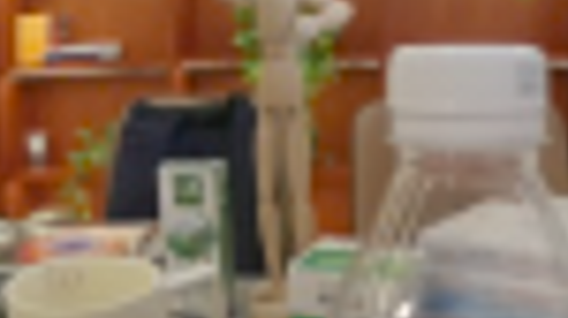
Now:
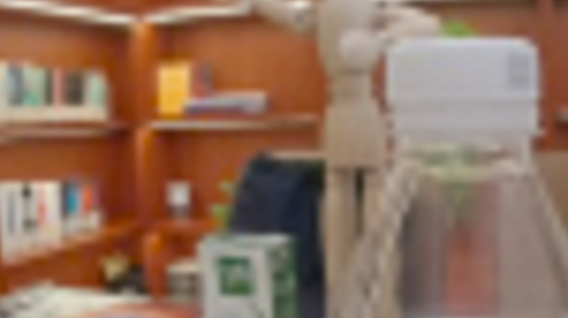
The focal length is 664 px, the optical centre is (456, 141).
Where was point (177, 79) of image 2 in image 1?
[36, 28]
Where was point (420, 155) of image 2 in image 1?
moved
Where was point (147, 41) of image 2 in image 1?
out of view
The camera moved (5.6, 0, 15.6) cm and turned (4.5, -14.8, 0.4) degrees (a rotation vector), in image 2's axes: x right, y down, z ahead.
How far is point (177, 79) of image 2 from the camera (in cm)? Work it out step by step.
Same point in image 1: (36, 28)
Lens distortion: too large to triangulate
Estimated depth ≈ 243.4 cm
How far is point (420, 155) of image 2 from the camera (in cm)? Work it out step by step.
Same point in image 1: it moved, so can't triangulate
Estimated depth ≈ 11.0 cm
